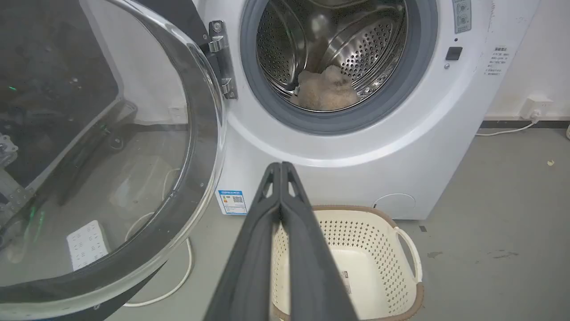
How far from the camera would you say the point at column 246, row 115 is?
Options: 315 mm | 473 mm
473 mm
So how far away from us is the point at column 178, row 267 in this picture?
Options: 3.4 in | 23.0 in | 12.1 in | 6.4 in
23.0 in
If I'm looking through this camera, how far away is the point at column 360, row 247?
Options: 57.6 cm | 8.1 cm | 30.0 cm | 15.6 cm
57.6 cm
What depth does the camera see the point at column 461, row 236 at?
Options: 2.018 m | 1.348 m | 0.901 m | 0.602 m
0.602 m
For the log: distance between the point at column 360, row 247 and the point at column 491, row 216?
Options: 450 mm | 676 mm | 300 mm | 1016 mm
450 mm
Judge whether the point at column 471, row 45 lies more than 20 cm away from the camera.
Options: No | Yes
Yes
